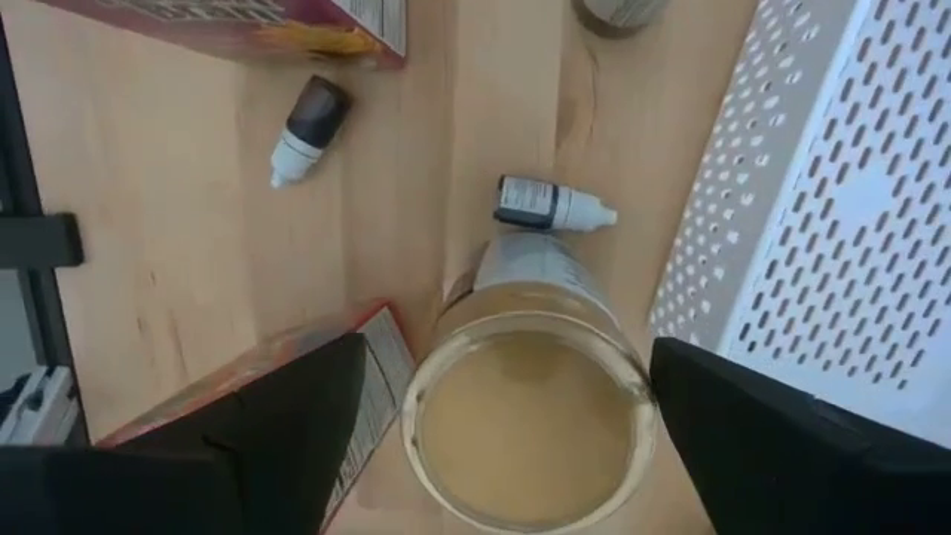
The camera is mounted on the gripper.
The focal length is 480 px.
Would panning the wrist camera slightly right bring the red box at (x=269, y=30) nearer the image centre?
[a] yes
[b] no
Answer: [b]
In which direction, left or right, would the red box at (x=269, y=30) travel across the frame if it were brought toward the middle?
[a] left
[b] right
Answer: [b]
